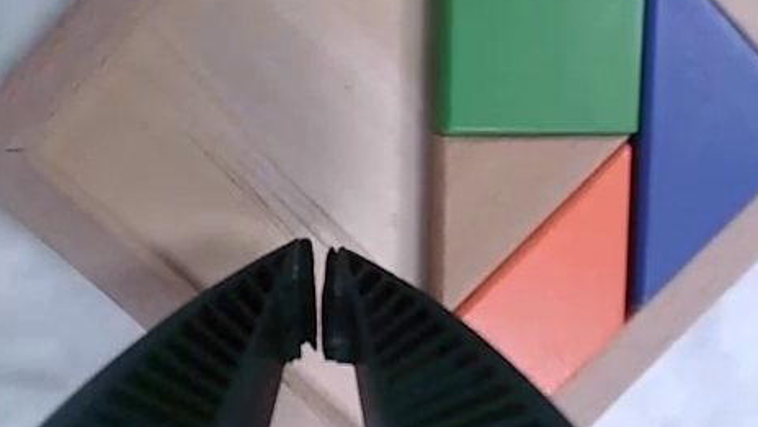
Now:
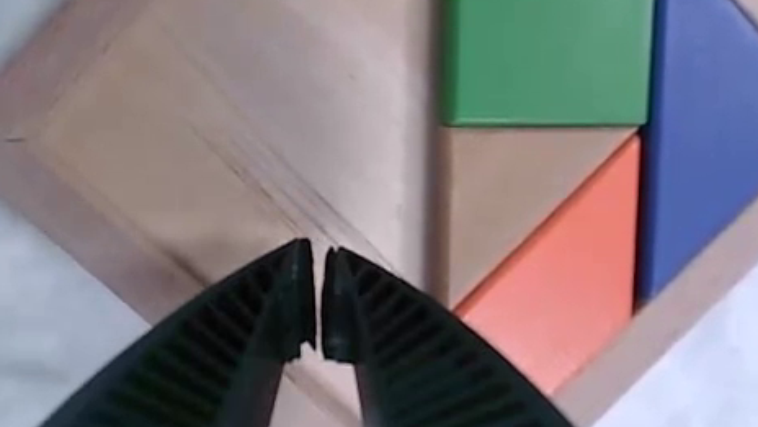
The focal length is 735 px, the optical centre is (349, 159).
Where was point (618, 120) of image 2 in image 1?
[609, 129]
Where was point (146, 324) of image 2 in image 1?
[141, 329]
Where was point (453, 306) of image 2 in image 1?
[452, 309]
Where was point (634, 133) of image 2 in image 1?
[625, 141]
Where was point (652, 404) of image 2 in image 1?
[646, 410]
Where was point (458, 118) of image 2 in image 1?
[452, 127]
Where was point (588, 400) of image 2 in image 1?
[584, 403]
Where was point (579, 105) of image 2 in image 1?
[570, 114]
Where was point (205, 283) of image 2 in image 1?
[199, 289]
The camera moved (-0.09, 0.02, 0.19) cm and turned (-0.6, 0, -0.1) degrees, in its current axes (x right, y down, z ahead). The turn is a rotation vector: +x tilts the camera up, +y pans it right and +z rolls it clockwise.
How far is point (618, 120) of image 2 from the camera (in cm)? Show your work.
In image 1: (609, 129)
Lens distortion: small
Without the rotation = (609, 129) rotated by (0.6, 0, 0.1) degrees = (609, 122)
Disparity in x = 609 - 618 = -9 px, too small to triangulate
Depth by eye ≈ 12.8 cm
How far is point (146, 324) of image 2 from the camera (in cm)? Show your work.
In image 1: (141, 329)
Lens distortion: small
Without the rotation = (141, 329) rotated by (0.6, 0, 0.1) degrees = (141, 321)
Disparity in x = 141 - 146 = -5 px, too small to triangulate
Depth by eye ≈ 13.7 cm
